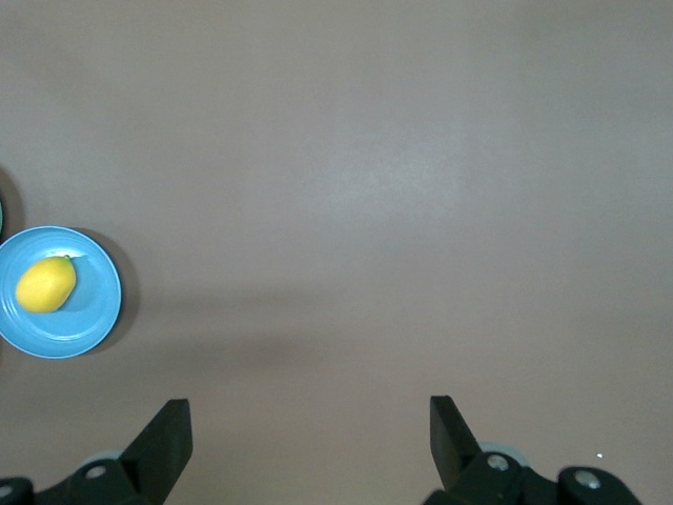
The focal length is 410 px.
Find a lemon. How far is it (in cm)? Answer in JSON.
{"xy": [46, 284], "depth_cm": 55.5}
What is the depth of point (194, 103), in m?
0.599
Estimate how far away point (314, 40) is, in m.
0.597
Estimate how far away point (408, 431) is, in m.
0.648
